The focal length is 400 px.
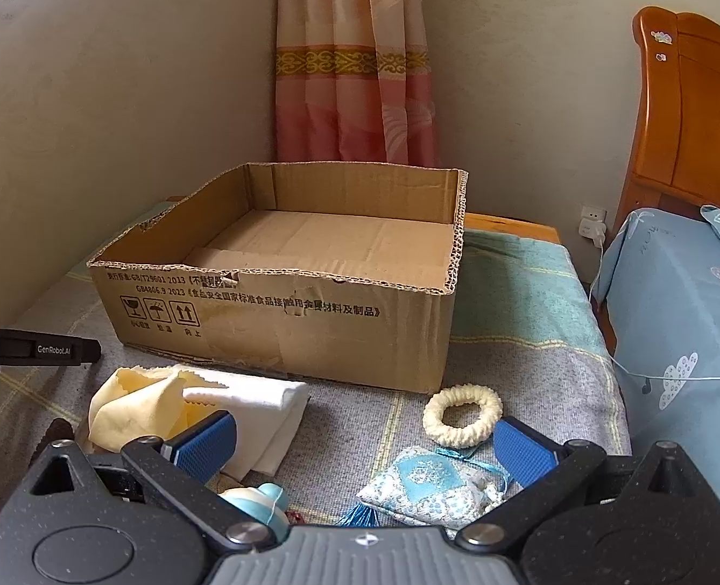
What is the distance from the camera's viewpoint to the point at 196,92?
0.584 m

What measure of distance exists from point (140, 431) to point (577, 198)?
1298 millimetres

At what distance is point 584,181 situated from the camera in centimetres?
108.1

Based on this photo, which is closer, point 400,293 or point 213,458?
point 213,458

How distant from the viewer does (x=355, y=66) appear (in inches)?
29.52

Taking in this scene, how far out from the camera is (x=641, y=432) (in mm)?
600

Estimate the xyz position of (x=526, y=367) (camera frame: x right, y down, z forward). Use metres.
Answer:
(0.113, 0.050, 0.253)

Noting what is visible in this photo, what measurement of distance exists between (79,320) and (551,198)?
124.8cm

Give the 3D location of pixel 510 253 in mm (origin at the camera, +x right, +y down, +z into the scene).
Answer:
(155, -42, 392)

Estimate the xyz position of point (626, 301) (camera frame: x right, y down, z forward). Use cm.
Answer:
(66.2, 0.9, 84.1)

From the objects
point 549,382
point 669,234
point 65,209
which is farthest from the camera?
point 669,234

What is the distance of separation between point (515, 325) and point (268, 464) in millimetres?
206

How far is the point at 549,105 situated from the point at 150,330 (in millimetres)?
1177

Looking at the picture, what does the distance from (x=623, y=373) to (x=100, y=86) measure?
1099 mm

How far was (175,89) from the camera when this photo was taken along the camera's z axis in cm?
53.2

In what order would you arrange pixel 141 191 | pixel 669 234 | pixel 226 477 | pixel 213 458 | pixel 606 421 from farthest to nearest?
pixel 669 234 > pixel 141 191 > pixel 606 421 > pixel 226 477 > pixel 213 458

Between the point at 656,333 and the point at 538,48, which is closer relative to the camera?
the point at 656,333

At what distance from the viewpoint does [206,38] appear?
56.0 cm

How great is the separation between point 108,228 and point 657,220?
113.7 centimetres

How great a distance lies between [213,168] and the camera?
2.238 ft

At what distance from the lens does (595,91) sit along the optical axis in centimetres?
92.4

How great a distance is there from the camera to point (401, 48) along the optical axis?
0.760 metres

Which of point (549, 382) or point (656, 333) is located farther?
point (656, 333)
